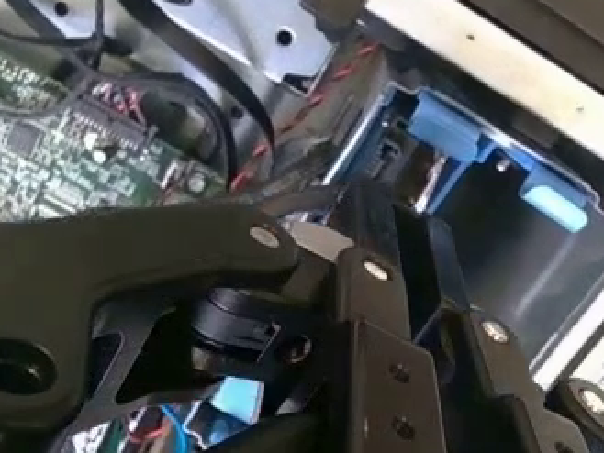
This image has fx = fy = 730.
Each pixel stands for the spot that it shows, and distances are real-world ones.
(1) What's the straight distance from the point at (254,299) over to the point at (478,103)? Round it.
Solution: roughly 9 cm
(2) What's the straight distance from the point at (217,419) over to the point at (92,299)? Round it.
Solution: roughly 12 cm
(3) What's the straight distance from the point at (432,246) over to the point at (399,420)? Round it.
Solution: roughly 7 cm
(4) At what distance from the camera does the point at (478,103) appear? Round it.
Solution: 17 cm from the camera.
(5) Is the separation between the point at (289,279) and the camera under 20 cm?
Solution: Yes.
